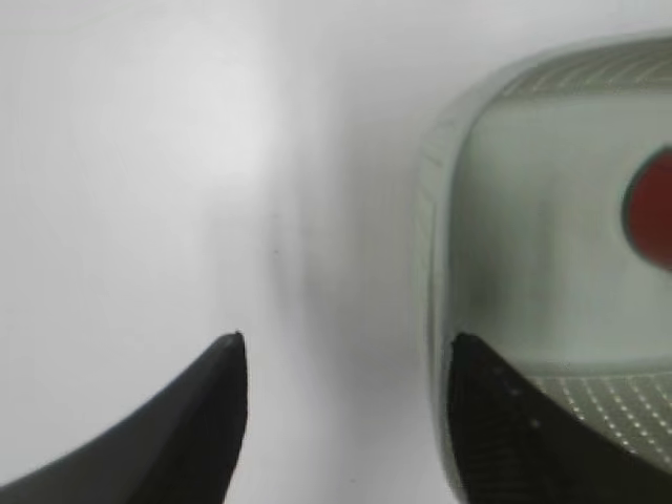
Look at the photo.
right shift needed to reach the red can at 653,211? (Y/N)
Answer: Y
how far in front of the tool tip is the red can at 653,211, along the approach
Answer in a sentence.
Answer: In the pointing direction, the distance still to close between the jaws and the red can at 653,211 is 0.110 m.
